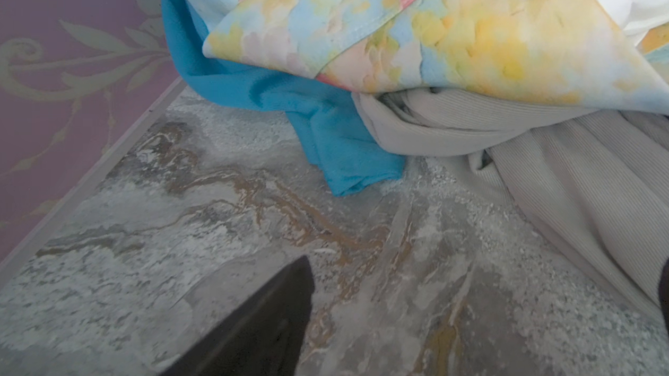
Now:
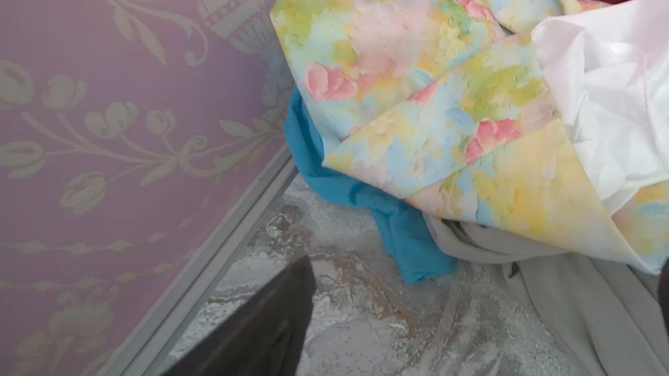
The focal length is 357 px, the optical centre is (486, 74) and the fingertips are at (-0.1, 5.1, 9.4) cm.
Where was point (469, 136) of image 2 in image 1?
out of view
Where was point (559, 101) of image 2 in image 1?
out of view
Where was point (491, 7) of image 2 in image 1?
out of view
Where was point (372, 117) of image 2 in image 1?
out of view
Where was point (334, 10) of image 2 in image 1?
out of view
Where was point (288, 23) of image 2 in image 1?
out of view
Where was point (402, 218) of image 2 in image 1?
[328, 115]
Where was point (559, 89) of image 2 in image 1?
out of view
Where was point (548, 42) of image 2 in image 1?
out of view
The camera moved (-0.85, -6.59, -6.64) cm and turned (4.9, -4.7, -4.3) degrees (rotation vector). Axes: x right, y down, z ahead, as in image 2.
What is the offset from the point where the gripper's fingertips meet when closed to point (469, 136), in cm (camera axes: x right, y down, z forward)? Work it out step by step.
In image 1: out of view, so can't triangulate
Depth ≈ 22.4 cm
Right of the camera ≈ -1.0 cm
Down from the camera ≈ 3.6 cm
From the fingertips = (right, down, depth) - fingertips = (-1.0, 3.6, 22.4) - (-0.1, 5.1, 9.4) = (-0.9, -1.5, 13.0) cm
Would the fingertips close on that exact spot? no
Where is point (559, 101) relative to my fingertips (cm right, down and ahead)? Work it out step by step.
In image 1: out of view, so can't triangulate
Depth ≈ 21.2 cm
Right of the camera = (x - centre x) * depth / focal length = (559 - 486) * 21.2 / 357 = 4.3 cm
Down from the camera = (y - centre y) * depth / focal length = (101 - 74) * 21.2 / 357 = 1.6 cm
From the fingertips = (right, down, depth) - fingertips = (4.3, 1.6, 21.2) - (-0.1, 5.1, 9.4) = (4.4, -3.5, 11.8) cm
Would the fingertips close on that exact spot? no
